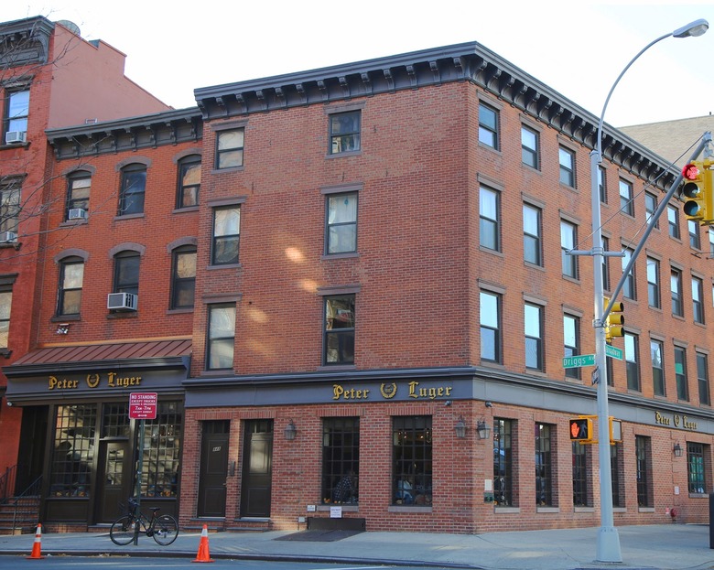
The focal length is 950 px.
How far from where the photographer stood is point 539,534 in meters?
24.8

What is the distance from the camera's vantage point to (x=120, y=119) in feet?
103

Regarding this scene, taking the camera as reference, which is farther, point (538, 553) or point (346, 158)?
point (346, 158)

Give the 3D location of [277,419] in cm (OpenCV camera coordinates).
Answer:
(-225, 382, 2686)

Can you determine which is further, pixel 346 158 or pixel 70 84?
pixel 70 84

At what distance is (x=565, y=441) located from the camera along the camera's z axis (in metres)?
28.5

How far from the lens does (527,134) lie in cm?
2930

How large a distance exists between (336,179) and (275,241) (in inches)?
102

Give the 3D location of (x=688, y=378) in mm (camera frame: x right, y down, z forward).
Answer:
(12913, 3633, 36844)

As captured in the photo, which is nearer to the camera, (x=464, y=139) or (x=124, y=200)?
(x=464, y=139)

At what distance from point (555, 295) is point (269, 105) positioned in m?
10.5

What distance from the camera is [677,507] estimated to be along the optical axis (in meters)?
33.9

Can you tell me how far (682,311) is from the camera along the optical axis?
123 feet

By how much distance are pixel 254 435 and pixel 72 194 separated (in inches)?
447

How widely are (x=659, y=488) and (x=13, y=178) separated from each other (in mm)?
24585

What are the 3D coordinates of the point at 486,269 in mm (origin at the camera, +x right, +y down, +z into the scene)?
(3559, -428, 26016)

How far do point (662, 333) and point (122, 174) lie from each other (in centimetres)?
2041

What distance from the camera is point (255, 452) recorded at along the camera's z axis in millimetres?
27203

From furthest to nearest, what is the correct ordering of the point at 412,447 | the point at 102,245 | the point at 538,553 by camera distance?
the point at 102,245 → the point at 412,447 → the point at 538,553

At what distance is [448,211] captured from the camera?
84.5 feet

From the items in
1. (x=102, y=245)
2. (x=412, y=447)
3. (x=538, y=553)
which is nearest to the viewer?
(x=538, y=553)

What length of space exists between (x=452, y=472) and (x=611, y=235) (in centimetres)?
1265

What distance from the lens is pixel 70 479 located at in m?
29.5
